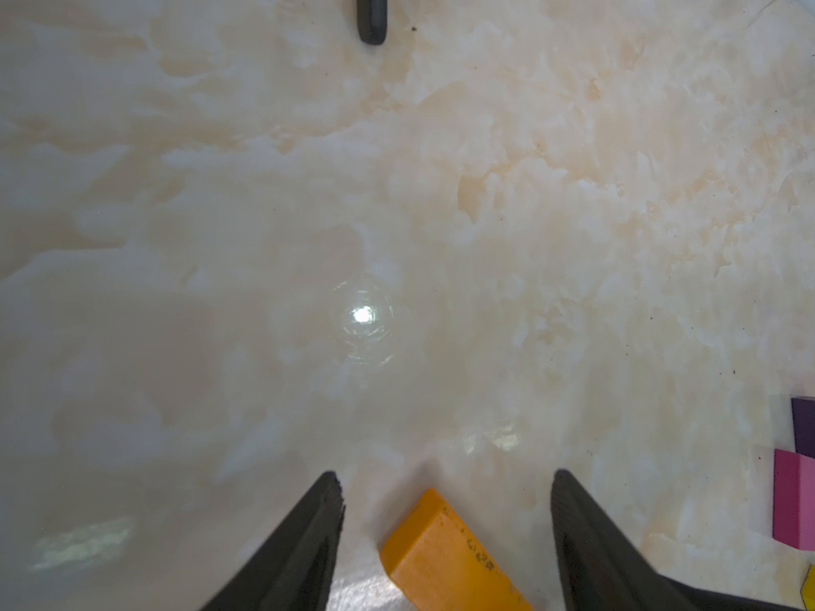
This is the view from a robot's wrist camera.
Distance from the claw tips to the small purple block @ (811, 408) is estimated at 0.34 metres.
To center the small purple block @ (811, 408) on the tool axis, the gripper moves 0.29 metres to the right and 0.11 metres down.
